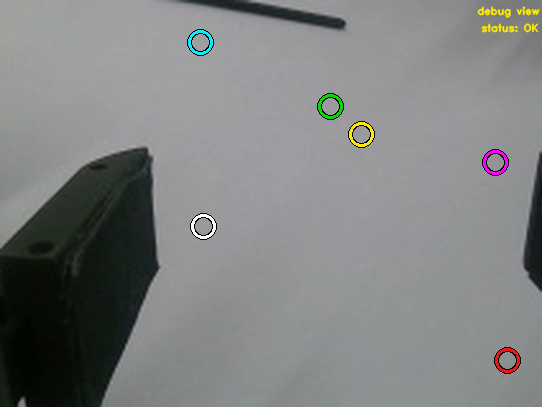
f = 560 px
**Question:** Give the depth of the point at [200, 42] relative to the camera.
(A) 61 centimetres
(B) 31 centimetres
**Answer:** B

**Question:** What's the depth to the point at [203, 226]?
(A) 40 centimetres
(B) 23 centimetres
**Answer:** B

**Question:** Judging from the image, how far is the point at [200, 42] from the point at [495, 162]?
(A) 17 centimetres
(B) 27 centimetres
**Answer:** A

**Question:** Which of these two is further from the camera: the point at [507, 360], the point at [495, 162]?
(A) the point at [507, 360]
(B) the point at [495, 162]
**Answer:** B

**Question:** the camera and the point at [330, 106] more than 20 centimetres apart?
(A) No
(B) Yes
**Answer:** B

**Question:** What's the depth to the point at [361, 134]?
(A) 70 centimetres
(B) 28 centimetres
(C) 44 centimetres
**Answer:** B

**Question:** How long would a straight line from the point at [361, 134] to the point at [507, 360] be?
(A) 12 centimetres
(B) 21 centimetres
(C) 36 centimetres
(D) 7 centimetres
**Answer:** A

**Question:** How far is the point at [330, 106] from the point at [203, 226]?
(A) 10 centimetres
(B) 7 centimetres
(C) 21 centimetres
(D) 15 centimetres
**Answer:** A

